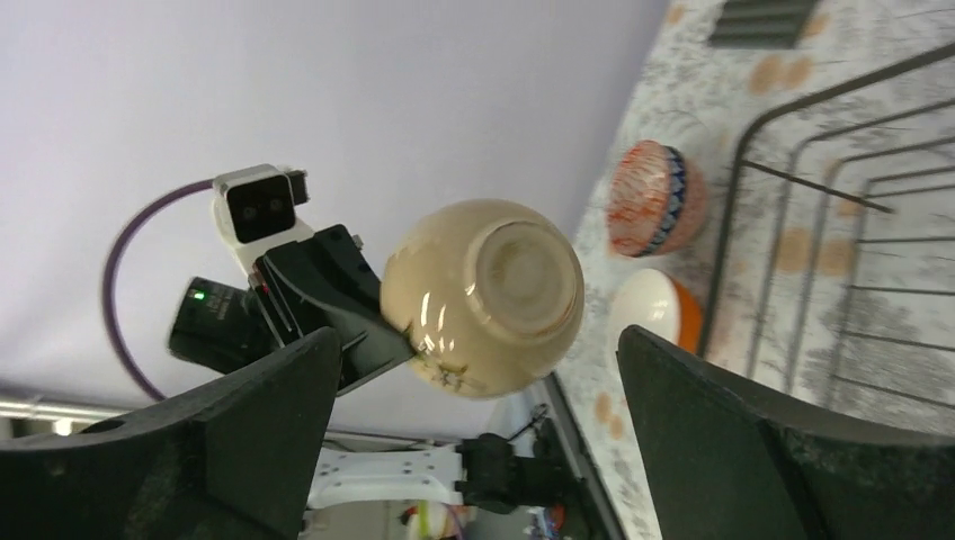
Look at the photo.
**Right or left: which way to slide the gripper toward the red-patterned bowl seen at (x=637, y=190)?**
Pretty sure it's right.

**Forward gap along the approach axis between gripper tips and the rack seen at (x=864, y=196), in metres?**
Around 0.180 m forward.

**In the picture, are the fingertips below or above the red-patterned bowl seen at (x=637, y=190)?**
In the picture, the fingertips are below the red-patterned bowl seen at (x=637, y=190).

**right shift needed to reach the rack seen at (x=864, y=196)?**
yes

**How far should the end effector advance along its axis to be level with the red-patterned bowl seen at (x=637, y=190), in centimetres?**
About 33.7 cm.

